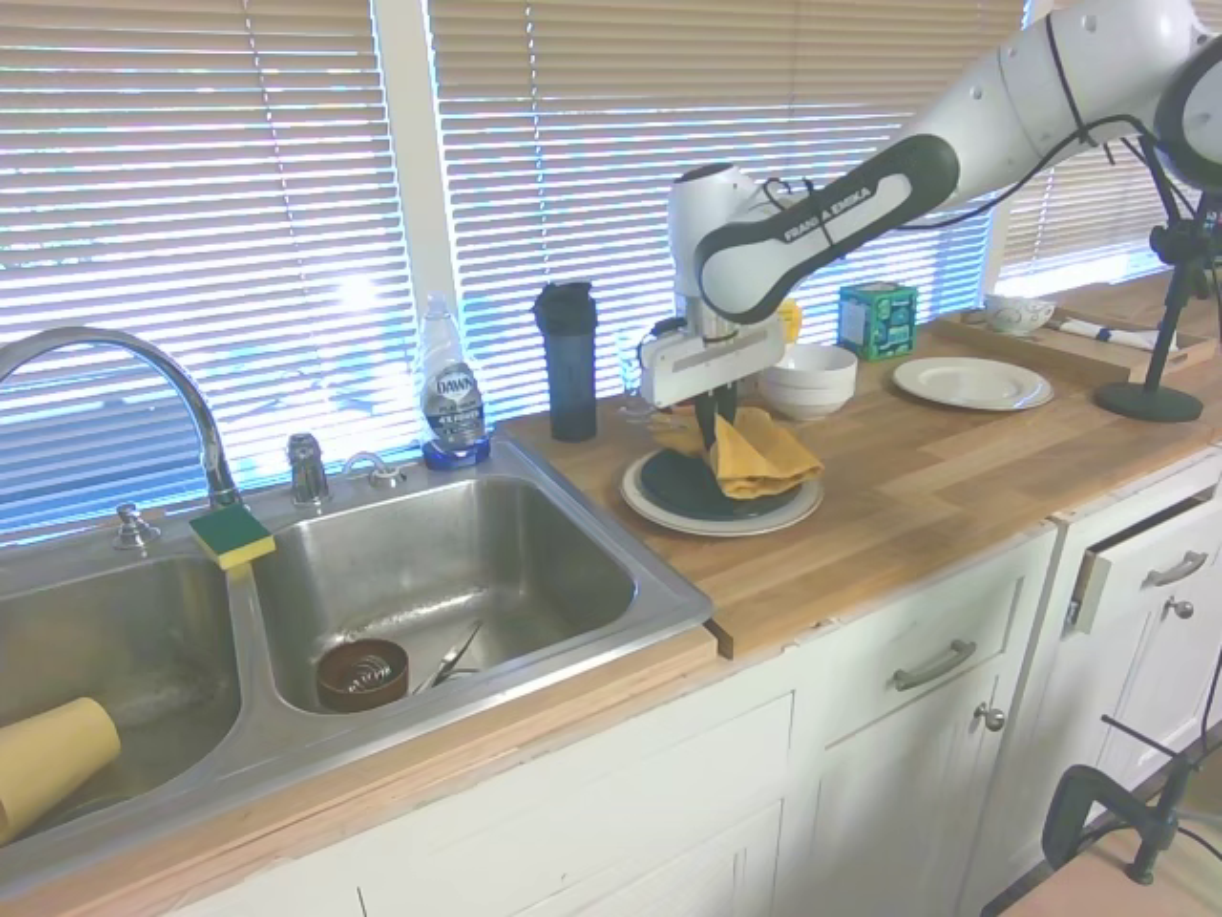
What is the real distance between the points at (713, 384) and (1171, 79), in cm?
50.5
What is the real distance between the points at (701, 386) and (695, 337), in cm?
6.5
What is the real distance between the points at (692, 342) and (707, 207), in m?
0.155
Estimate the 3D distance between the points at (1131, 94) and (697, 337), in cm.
44.9
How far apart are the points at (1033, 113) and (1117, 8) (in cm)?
8.0
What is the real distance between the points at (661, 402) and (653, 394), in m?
0.015
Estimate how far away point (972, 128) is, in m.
0.610
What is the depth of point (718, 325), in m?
0.866
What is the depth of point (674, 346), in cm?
87.5
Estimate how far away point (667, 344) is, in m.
0.872
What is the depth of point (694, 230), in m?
0.814
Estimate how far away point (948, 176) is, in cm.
61.6
